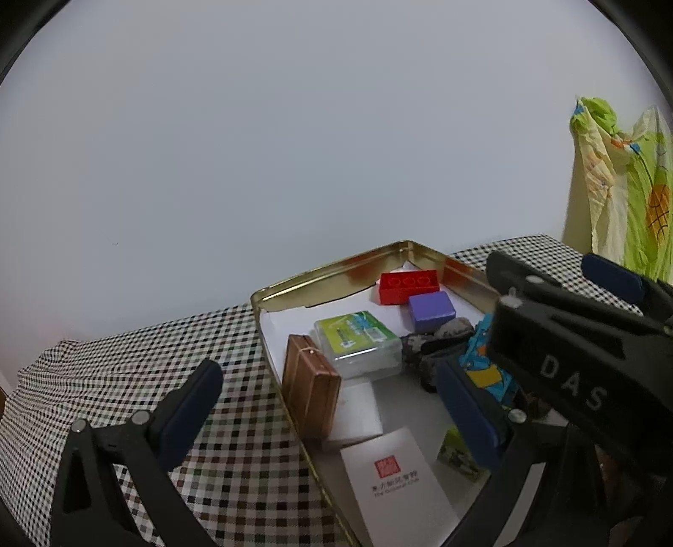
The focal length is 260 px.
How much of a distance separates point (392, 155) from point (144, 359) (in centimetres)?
39.6

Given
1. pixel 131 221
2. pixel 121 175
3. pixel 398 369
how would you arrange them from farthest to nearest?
1. pixel 131 221
2. pixel 121 175
3. pixel 398 369

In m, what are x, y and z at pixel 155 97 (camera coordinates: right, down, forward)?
(-0.215, -0.217, 0.203)

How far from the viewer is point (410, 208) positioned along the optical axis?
0.32m

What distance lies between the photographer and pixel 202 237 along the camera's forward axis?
0.30 m

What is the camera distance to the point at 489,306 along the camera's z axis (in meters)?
0.20

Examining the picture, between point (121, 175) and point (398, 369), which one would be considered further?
point (121, 175)

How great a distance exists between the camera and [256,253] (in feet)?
1.04

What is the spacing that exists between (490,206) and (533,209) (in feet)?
0.34

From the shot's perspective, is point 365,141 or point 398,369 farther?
point 365,141

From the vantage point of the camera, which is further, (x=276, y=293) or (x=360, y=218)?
(x=360, y=218)

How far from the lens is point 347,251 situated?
1.096 ft

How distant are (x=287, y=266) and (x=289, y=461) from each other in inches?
9.33

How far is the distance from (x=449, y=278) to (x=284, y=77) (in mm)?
278

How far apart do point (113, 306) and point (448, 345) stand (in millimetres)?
472

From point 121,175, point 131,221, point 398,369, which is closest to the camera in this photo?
point 398,369

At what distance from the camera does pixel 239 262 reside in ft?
1.04

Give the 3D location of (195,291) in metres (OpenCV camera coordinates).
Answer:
(-0.194, 0.023, 0.324)

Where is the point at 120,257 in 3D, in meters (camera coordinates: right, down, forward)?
(-0.316, -0.029, 0.287)

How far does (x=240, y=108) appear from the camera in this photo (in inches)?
9.28

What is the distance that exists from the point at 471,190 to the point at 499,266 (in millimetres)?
268

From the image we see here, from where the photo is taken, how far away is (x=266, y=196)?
0.29 m

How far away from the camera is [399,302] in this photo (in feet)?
0.81
